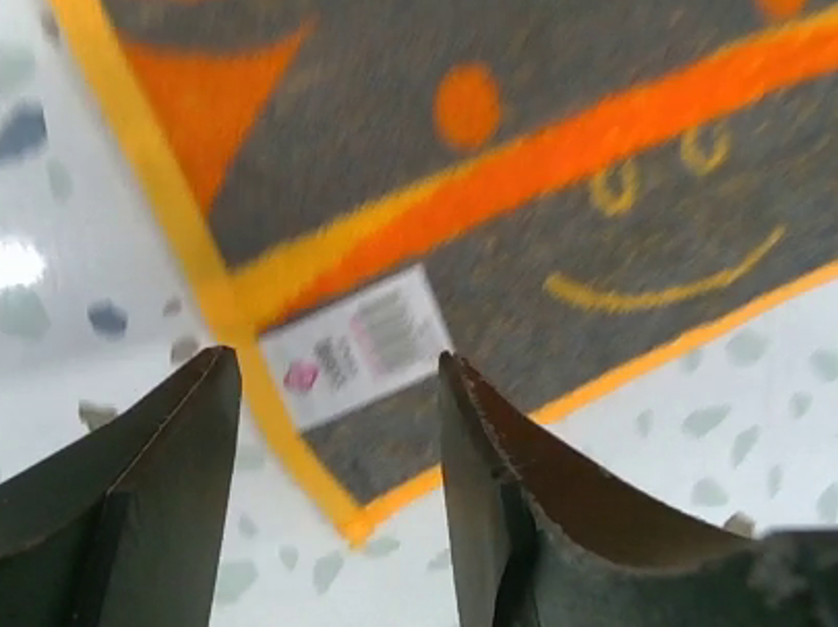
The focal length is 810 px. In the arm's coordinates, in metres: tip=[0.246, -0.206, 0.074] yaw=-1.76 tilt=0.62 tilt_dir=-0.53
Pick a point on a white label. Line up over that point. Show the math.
White label: at (356, 344)
Going straight down, the gripper lands at: (288, 269)
Error right in the picture ~ 0.019 m
Error up in the picture ~ -0.023 m
Picture right, in the arm's axes = (cos(yaw), sin(yaw)) = (cos(-1.76), sin(-1.76)) = (-0.188, -0.982)
Picture up, in the arm's axes = (-sin(yaw), cos(yaw)) = (0.982, -0.188)
Move = error right * picture right + error up * picture up = 0.019 * (-0.188, -0.982) + (-0.023) * (0.982, -0.188) = (-0.026, -0.014) m
Goal = tip + move = (0.246, -0.206) + (-0.026, -0.014) = (0.220, -0.220) m
Length of the move = sqrt((-0.026)**2 + (-0.014)**2) = 0.030 m
Lined up before moving (within 0.02 m)? 0.030 >= 0.02, so no
